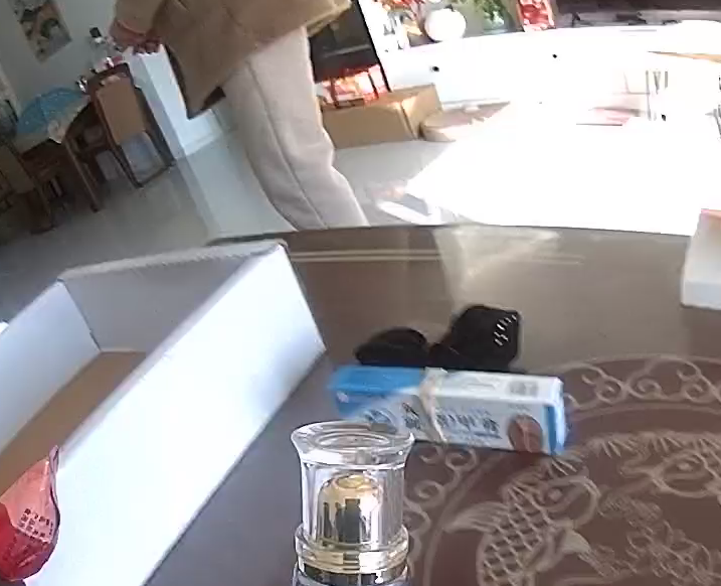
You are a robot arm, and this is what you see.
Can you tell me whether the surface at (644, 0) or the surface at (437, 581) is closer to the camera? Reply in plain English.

Between the surface at (644, 0) and the surface at (437, 581), the one more in the foreground is the surface at (437, 581).

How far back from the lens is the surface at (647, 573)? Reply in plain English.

As far as I can tell, the surface at (647, 573) is 256 mm from the camera.

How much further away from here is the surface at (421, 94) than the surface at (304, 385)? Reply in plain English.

How much farther the surface at (421, 94) is than the surface at (304, 385) from the camera: 2616 mm.

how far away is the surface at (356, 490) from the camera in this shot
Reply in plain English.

The range from the camera to the surface at (356, 490) is 105 mm.

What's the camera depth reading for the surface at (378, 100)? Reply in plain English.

The z-distance from the camera to the surface at (378, 100) is 3171 mm.

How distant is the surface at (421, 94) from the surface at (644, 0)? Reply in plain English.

The straight-line distance between the surface at (644, 0) and the surface at (421, 94) is 1230 mm.

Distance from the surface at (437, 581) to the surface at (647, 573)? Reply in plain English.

A string stretched from the surface at (647, 573) to the surface at (437, 581) would measure 109 mm.

